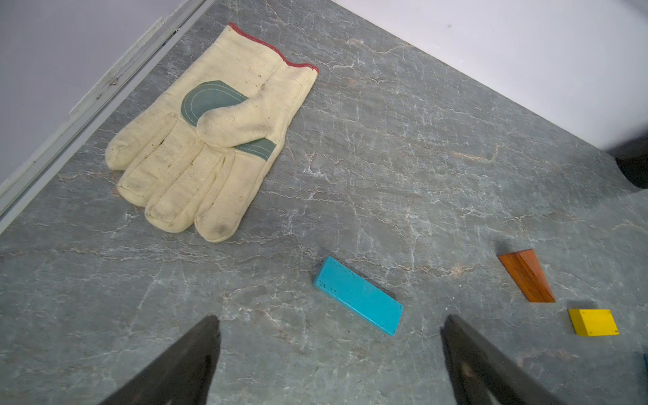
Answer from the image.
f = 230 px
[INFO] longest side of the teal bar @ (338, 281): 9.1cm
[INFO] the teal bar @ (338, 281) grip opening: 2.9cm
[INFO] sensor-to-teal bar @ (338, 281) distance: 22.1cm
[INFO] the yellow brick @ (592, 322) to the teal bar @ (338, 281) straight line: 34.2cm
